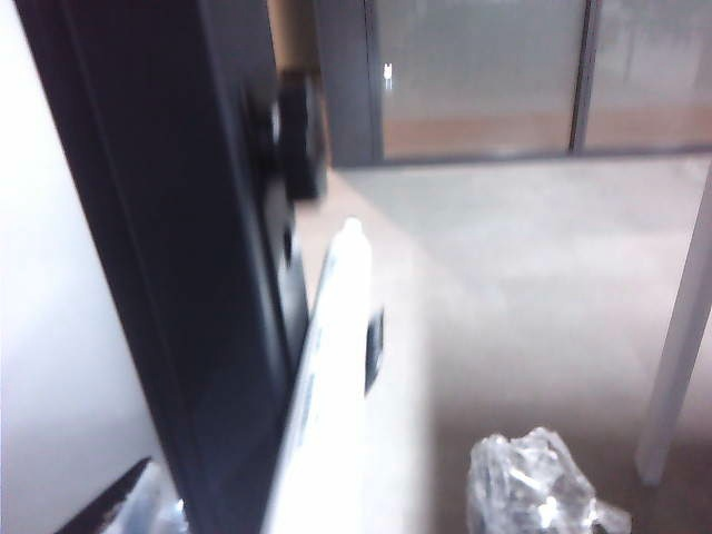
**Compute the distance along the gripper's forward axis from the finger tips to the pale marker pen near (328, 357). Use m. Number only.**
0.021

